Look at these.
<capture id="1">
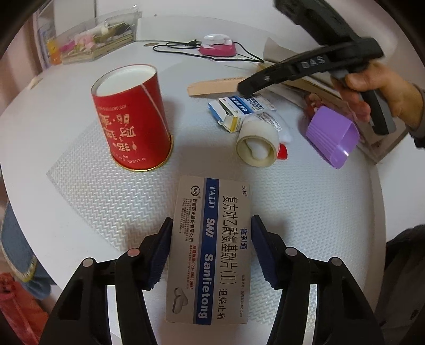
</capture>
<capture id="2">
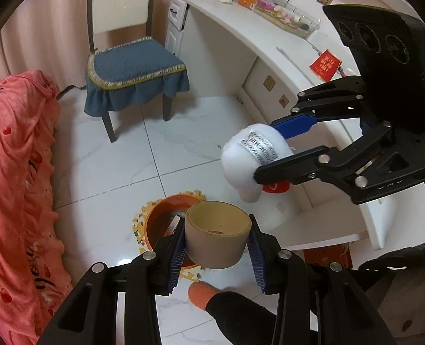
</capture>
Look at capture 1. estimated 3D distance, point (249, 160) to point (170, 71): 9.3 inches
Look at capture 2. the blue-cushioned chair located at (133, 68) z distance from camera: 24.0 inches
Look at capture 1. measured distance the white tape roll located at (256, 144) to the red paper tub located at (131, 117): 4.3 inches
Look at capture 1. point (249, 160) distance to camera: 6.4 inches
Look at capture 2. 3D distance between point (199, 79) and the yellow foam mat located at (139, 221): 36.2 inches
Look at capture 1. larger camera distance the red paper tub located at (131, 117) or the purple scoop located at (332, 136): the purple scoop
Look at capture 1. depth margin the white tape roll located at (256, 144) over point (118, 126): 1.9 inches
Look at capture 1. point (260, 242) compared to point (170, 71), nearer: point (260, 242)
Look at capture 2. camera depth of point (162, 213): 27.4 inches
